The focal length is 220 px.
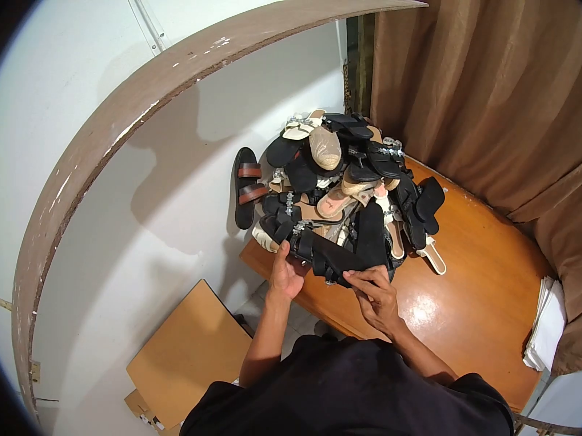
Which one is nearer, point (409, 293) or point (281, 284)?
point (281, 284)

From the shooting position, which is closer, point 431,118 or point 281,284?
point 281,284

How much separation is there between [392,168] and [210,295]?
2.646 ft

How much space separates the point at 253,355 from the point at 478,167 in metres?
0.98

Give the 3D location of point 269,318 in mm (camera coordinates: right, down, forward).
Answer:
(-47, 206, 426)

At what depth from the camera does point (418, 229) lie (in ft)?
2.16

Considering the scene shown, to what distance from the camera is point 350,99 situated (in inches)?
34.11

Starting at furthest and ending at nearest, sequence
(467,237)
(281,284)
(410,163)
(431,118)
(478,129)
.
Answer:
(410,163) → (467,237) → (431,118) → (478,129) → (281,284)

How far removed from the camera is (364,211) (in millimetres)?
725

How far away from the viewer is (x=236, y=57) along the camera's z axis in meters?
0.16

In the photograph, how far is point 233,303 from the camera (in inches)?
53.16

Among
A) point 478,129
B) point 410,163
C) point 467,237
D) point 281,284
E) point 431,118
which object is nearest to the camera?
point 281,284

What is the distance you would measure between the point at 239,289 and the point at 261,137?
955 mm

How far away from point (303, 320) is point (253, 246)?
0.78 meters

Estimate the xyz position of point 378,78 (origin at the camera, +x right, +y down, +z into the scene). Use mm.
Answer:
(307, -512, 651)

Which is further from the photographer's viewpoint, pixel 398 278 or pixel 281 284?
pixel 398 278

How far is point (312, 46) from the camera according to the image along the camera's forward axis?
0.55 meters

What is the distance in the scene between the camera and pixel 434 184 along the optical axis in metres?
0.76

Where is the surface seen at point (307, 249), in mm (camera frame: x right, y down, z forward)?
(31, 59, 416)

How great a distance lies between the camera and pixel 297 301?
76.5cm

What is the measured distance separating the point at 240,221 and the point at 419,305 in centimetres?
67.7

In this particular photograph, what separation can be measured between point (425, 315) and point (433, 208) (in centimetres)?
39.1

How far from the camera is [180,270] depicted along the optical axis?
788 mm
